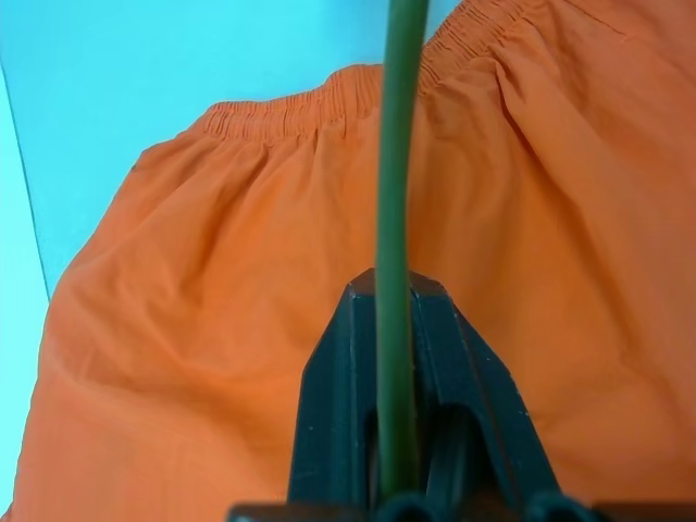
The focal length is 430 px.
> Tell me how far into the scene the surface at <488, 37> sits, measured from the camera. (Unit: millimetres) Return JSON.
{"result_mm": 208}
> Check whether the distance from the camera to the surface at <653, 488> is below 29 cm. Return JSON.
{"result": true}
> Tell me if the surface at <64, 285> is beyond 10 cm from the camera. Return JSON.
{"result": true}
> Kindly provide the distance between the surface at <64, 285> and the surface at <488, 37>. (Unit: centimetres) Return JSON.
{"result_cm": 26.1}
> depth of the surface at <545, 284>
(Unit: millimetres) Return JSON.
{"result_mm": 186}
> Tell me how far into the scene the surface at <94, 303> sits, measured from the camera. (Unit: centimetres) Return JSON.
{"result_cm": 23.3}
